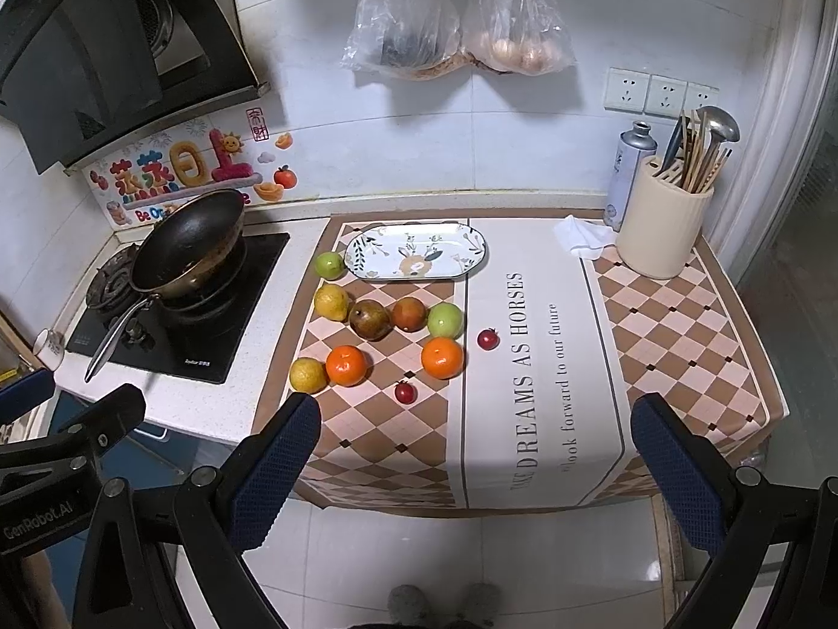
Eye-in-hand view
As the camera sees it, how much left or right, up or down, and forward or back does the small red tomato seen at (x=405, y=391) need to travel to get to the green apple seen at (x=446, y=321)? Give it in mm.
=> 54 millimeters to the right, 97 millimeters up and 62 millimeters forward.
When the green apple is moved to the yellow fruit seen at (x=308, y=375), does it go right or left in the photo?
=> Left.
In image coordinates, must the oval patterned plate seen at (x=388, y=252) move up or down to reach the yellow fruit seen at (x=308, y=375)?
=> Down.
